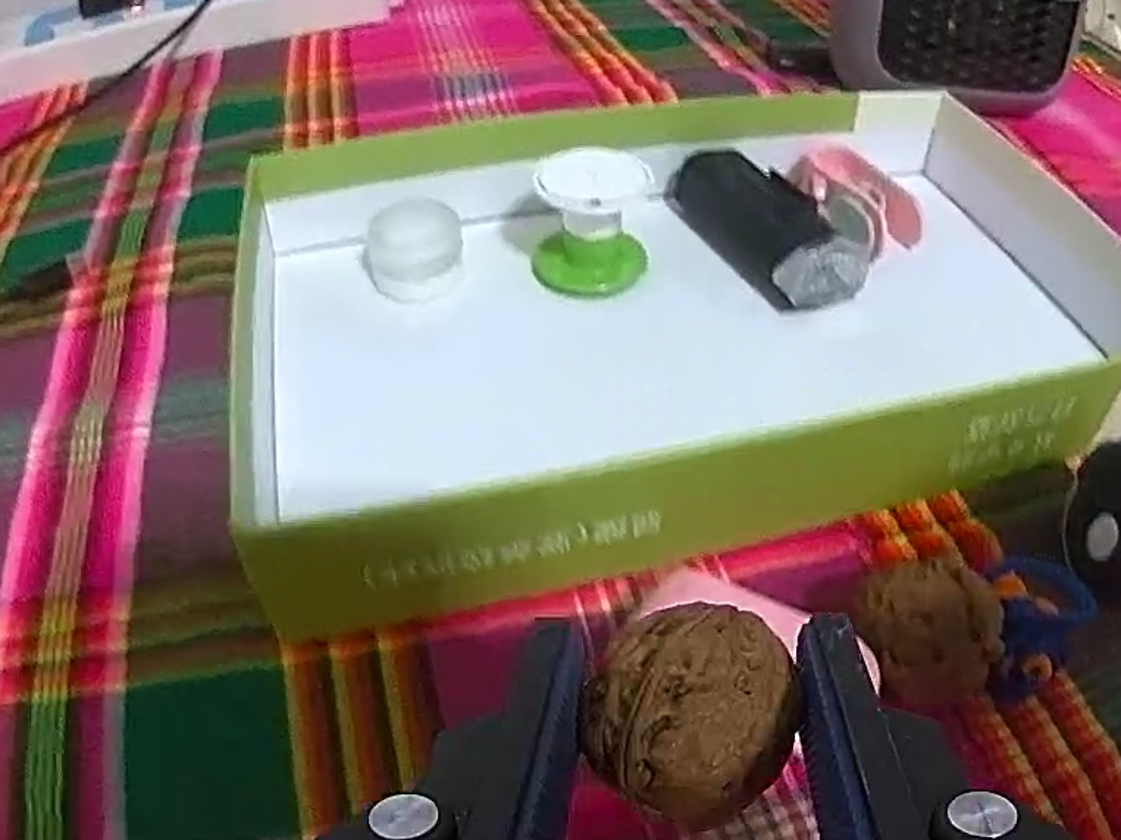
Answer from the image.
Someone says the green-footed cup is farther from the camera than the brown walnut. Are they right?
yes
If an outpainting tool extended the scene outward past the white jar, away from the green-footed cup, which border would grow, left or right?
left
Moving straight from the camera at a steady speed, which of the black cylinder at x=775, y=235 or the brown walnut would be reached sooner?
the brown walnut
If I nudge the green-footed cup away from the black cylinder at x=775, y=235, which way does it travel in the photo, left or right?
left
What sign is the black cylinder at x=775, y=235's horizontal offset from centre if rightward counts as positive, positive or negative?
positive
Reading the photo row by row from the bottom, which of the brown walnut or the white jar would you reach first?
the brown walnut
